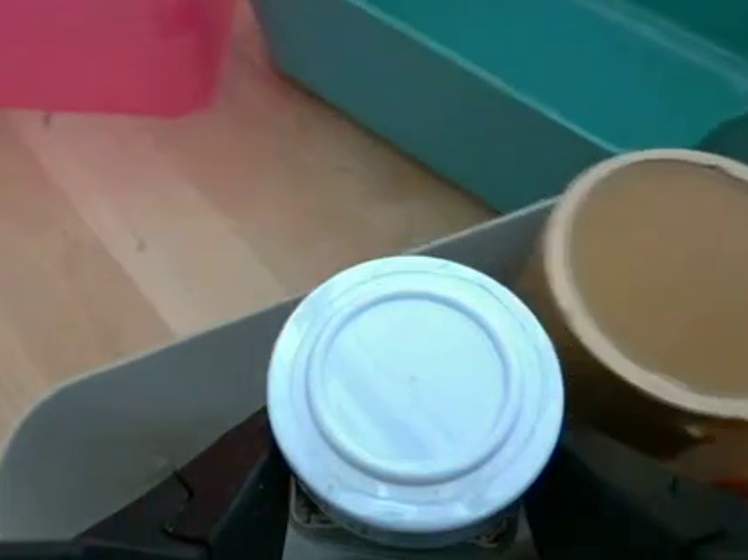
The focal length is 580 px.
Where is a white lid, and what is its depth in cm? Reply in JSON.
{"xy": [417, 374], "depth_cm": 8.8}
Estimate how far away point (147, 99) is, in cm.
26.9
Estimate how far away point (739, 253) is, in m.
0.112
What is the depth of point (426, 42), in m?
0.189
